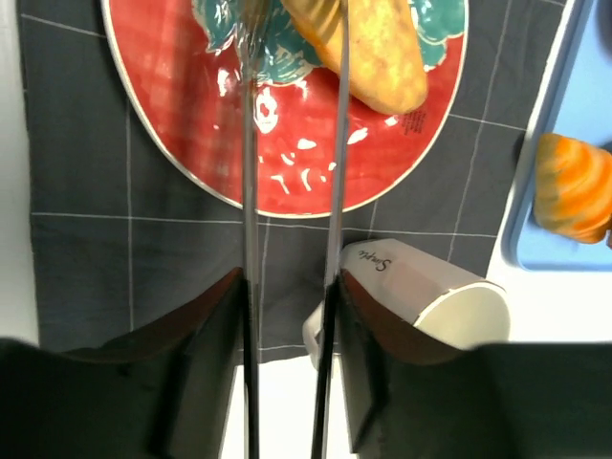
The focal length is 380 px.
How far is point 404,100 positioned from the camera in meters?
0.228

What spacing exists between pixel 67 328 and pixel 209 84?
0.569 feet

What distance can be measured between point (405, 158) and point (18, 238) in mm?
244

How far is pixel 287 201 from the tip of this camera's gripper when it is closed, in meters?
0.104

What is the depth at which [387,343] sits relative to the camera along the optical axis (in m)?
0.077

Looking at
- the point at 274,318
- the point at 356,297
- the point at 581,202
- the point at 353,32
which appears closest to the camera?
the point at 356,297

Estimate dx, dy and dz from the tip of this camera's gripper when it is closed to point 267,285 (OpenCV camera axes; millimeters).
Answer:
(-22, 20, 125)

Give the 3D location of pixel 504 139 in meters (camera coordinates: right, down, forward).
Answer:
(0.170, -0.083, 0.319)

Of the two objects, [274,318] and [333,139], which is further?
[274,318]

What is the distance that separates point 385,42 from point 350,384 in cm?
18.0

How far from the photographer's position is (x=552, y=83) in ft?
1.055

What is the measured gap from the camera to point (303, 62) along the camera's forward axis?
230 millimetres

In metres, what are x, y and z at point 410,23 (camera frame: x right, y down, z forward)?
(0.060, -0.121, 0.213)

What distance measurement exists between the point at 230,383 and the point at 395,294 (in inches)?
4.63

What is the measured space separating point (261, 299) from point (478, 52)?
25.0 centimetres

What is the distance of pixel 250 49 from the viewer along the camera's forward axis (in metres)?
0.216

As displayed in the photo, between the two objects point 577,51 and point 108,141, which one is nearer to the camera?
point 108,141

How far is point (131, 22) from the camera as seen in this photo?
0.183 m

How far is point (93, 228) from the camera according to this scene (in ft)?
0.722

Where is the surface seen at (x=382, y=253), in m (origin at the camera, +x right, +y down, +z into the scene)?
(0.051, 0.012, 0.251)

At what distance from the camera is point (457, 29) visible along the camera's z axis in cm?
24.6

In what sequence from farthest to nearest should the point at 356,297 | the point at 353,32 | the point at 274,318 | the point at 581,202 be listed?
the point at 581,202
the point at 274,318
the point at 353,32
the point at 356,297

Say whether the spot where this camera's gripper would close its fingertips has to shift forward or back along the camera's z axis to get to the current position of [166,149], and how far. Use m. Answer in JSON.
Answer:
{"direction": "forward", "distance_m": 0.051}

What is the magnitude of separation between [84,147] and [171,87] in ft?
0.195

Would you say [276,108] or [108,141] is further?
[276,108]

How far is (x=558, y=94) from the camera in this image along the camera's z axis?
0.320 metres

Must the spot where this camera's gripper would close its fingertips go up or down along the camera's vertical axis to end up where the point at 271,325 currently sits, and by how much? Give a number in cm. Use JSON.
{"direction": "down", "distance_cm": 5.2}
